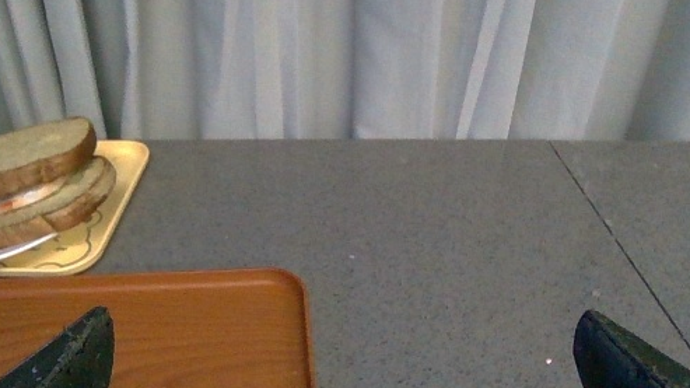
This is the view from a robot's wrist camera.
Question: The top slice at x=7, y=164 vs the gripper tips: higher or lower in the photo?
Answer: higher

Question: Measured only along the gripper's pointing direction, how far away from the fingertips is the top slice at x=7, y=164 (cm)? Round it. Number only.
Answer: 34

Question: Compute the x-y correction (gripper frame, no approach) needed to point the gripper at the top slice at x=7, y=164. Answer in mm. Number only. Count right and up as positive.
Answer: -253, -137

